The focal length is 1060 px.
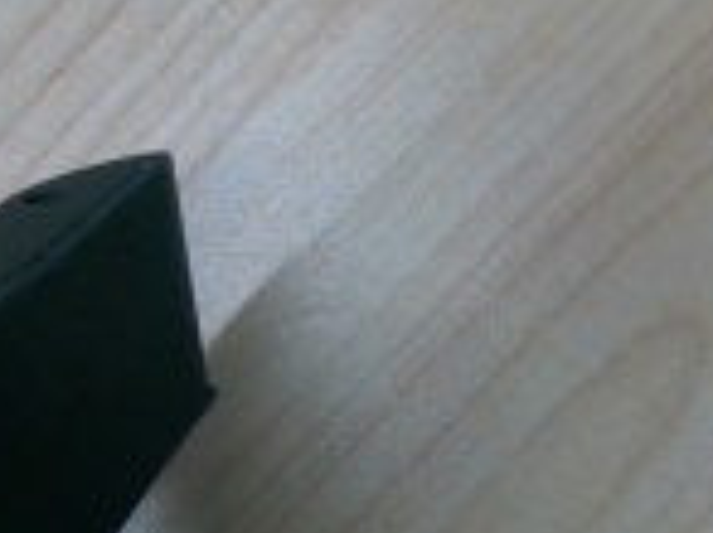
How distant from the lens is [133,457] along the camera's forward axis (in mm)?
87

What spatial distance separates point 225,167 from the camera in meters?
0.114

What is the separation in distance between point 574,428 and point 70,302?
0.147ft

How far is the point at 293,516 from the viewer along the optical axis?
100mm

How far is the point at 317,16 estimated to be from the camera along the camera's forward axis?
11.8cm

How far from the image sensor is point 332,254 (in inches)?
4.26

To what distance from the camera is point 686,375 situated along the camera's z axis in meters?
0.096

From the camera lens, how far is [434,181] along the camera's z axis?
108 millimetres

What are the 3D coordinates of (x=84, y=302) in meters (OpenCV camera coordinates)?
(-0.018, 0.002, 0.080)

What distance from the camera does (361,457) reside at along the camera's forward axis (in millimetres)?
101

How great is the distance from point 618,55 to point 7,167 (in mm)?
64

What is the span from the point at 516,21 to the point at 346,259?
3.2cm

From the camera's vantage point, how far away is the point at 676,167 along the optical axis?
0.337ft

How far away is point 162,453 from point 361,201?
31mm

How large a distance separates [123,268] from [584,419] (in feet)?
0.139

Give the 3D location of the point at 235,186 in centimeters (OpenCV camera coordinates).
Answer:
(-1.2, -0.8, 11.3)

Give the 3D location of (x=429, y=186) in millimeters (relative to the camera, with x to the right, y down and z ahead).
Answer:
(8, -8, 108)
